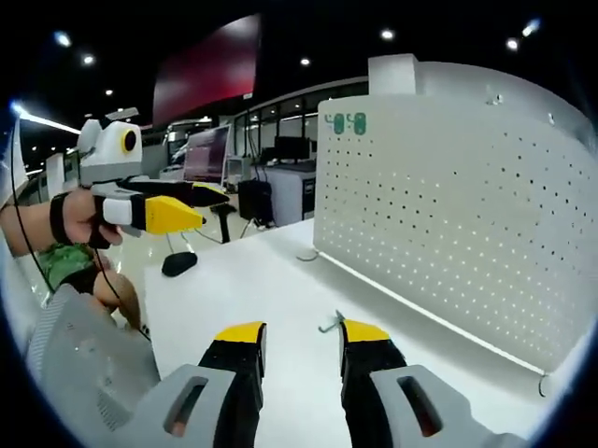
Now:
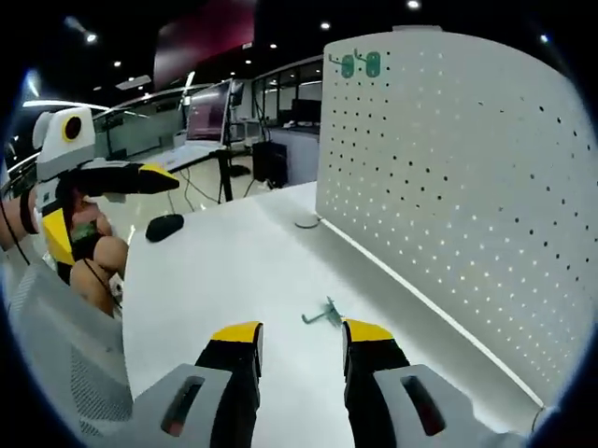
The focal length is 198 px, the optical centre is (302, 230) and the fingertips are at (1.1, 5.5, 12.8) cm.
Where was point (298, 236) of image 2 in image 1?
[301, 268]
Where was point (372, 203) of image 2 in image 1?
[362, 235]
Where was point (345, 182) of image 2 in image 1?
[339, 220]
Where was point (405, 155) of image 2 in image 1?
[390, 196]
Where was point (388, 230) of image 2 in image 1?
[379, 257]
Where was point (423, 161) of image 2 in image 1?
[407, 200]
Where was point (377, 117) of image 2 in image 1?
[364, 167]
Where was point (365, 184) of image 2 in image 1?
[356, 221]
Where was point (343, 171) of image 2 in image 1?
[337, 211]
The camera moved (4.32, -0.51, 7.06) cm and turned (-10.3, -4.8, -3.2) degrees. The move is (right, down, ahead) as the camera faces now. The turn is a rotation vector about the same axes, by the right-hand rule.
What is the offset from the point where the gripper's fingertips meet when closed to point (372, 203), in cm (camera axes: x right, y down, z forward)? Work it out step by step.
Same point in image 1: (362, 235)
Lens distortion: small
Without the rotation = (362, 235) rotated by (10.3, 4.8, 3.2) degrees = (382, 203)
Parallax in x = 382 - 372 = 10 px
Pixels from centre = 382 - 302 = 80 px
Depth = (focal length · move right - pixels from centre · move ahead) / parallax = (198 · 4.32 - 80 · 7.06) / 10 = (855.36 - 564.8) / 10 = 290.56 / 10 = 29.1 cm
Right of the camera ≈ 10.8 cm
Down from the camera ≈ -4.3 cm
From the fingertips = (right, down, depth) - fingertips = (10.8, -4.3, 29.1) - (1.1, 5.5, 12.8) = (9.7, -9.8, 16.3) cm
Would the fingertips close on that exact spot? no
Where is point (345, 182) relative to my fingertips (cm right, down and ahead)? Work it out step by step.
Same point in image 1: (339, 220)
Lens distortion: small
Without the rotation = (339, 220) rotated by (10.3, 4.8, 3.2) degrees = (359, 186)
Parallax in x = 359 - 345 = 14 px
Pixels from centre = 359 - 302 = 57 px
Depth = (focal length · move right - pixels from centre · move ahead) / parallax = (198 · 4.32 - 57 · 7.06) / 14 = (855.36 - 402.42) / 14 = 452.94 / 14 = 32.4 cm
Right of the camera ≈ 7.3 cm
Down from the camera ≈ -8.2 cm
From the fingertips = (right, down, depth) - fingertips = (7.3, -8.2, 32.4) - (1.1, 5.5, 12.8) = (6.2, -13.7, 19.6) cm
Would the fingertips close on that exact spot? no
